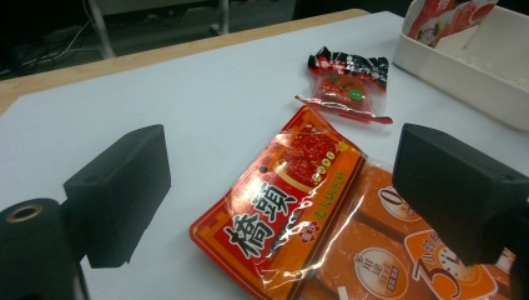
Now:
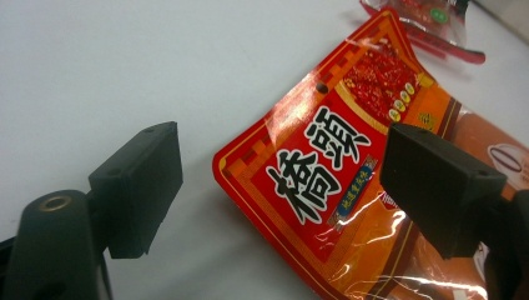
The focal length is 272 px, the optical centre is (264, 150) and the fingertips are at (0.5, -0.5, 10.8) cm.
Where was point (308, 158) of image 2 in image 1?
[252, 218]
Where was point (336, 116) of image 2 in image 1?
[272, 187]
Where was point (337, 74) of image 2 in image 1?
[274, 157]
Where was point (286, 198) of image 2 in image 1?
[237, 244]
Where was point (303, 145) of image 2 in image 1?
[250, 210]
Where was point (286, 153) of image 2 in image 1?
[238, 216]
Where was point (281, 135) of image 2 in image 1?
[235, 206]
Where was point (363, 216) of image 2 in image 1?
[287, 249]
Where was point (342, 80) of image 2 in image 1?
[277, 161]
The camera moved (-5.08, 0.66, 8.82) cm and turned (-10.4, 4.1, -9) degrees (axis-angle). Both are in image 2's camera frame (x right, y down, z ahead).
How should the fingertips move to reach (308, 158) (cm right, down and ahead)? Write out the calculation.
In image 1: (252, 218)
Lens distortion: small
Corrected for the turn = (252, 218) rotated by (10.4, -4.1, 9) degrees = (227, 164)
Parallax in x = 227 - 308 = -81 px
Pixels from centre = 227 - 264 = -37 px
Depth = (focal length * move right - pixels from centre * move ahead) / parallax = (272 * (-5.08) - (-37) * 8.82) / (-81) = (-1381.76 - (-326.34)) / (-81) = -1055.42 / (-81) = 13.0 cm
Right of the camera = (x - centre x) * depth / focal length = (308 - 264) * 13.0 / 272 = 2.1 cm
Down from the camera = (y - centre y) * depth / focal length = (158 - 150) * 13.0 / 272 = 0.4 cm
From the fingertips = (right, down, depth) - fingertips = (2.1, 0.4, 13.0) - (0.5, -0.5, 10.8) = (1.6, 0.9, 2.2) cm
Would closing now pinch that exact spot? no
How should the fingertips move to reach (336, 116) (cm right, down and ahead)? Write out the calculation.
In image 1: (272, 187)
Lens distortion: small
Corrected for the turn = (272, 187) rotated by (10.4, -4.1, 9) degrees = (251, 137)
Parallax in x = 251 - 336 = -85 px
Pixels from centre = 251 - 264 = -13 px
Depth = (focal length * move right - pixels from centre * move ahead) / parallax = (272 * (-5.08) - (-13) * 8.82) / (-85) = (-1381.76 - (-114.66)) / (-85) = -1267.1 / (-85) = 14.9 cm
Right of the camera = (x - centre x) * depth / focal length = (336 - 264) * 14.9 / 272 = 3.9 cm
Down from the camera = (y - centre y) * depth / focal length = (116 - 150) * 14.9 / 272 = -1.9 cm
From the fingertips = (right, down, depth) - fingertips = (3.9, -1.9, 14.9) - (0.5, -0.5, 10.8) = (3.4, -1.4, 4.1) cm
Would closing now pinch that exact spot? no
